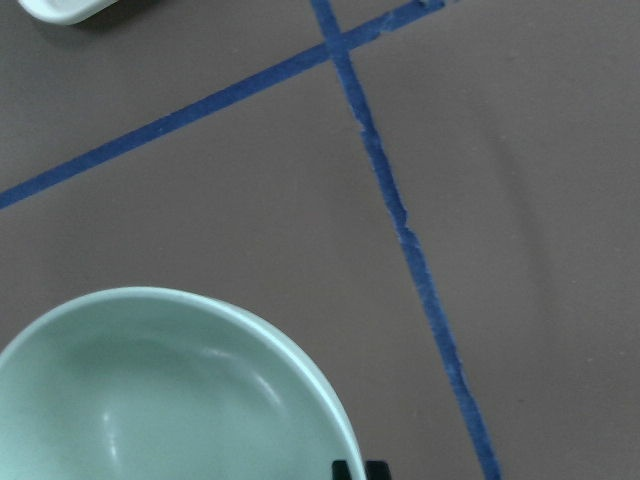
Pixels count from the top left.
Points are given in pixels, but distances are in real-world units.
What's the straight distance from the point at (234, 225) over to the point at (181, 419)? 114 mm
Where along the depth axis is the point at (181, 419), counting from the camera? 199 mm
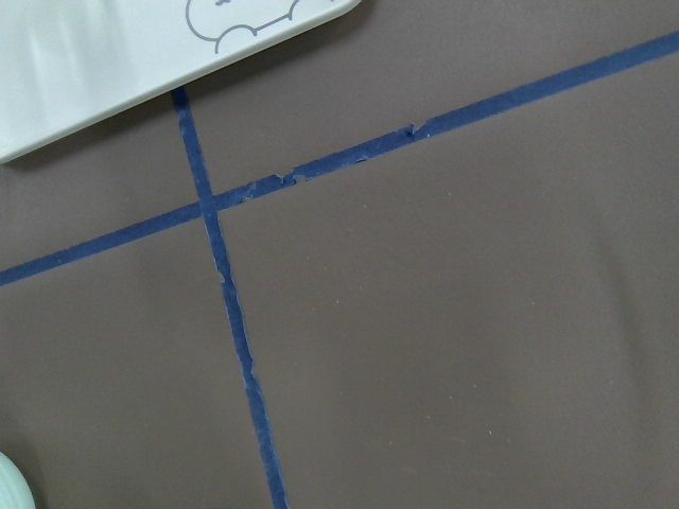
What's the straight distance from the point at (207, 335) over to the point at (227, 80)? 158 mm
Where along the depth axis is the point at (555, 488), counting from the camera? 249 mm
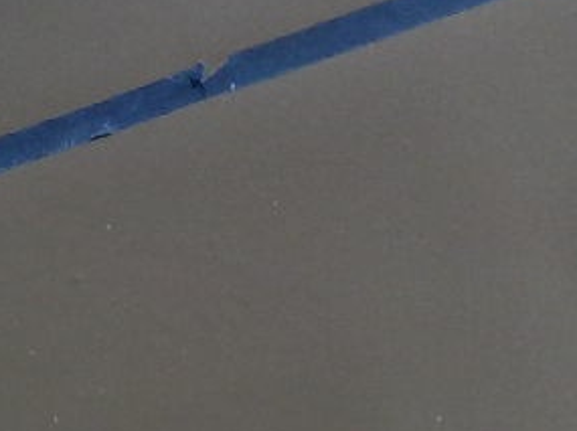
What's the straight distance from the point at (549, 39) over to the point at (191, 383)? 132 mm
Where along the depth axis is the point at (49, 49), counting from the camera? 269 mm
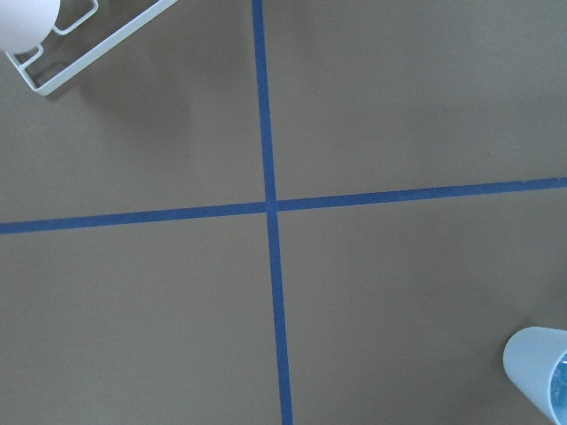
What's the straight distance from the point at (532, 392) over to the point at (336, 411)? 167 mm
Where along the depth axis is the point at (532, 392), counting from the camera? 338 mm
